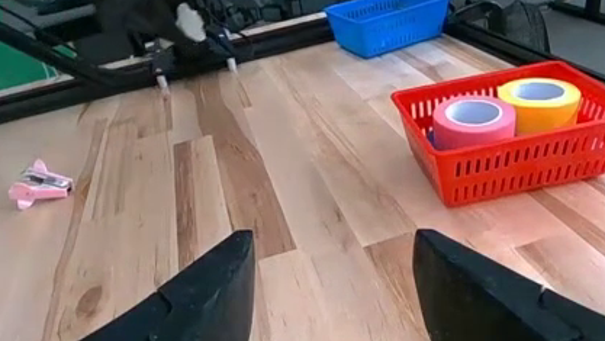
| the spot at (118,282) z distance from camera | 34.7 centimeters |
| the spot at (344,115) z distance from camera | 52.1 centimeters |
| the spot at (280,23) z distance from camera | 80.3 centimeters |
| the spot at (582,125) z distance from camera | 32.5 centimeters |
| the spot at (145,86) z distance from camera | 71.4 centimeters |
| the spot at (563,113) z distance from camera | 35.5 centimeters |
